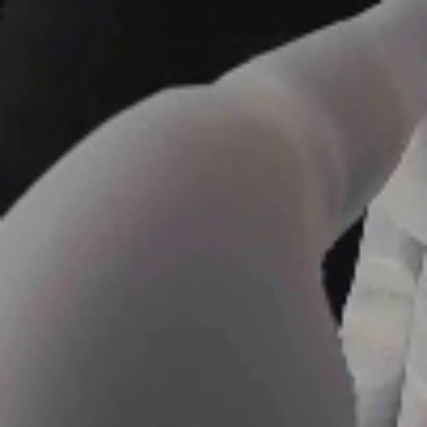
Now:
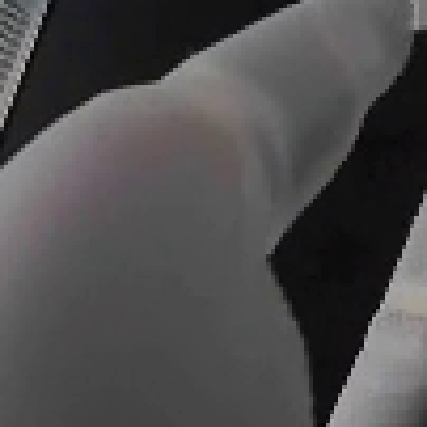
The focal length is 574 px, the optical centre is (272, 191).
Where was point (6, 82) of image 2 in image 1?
out of view
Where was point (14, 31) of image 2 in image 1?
out of view
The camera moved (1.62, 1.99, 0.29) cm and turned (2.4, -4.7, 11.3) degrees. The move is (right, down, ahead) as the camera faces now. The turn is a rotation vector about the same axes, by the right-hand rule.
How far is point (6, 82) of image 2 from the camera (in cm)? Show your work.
In image 1: out of view, so can't triangulate
Estimated depth ≈ 133.6 cm
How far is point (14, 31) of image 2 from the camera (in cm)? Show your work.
In image 1: out of view, so can't triangulate
Estimated depth ≈ 135.7 cm
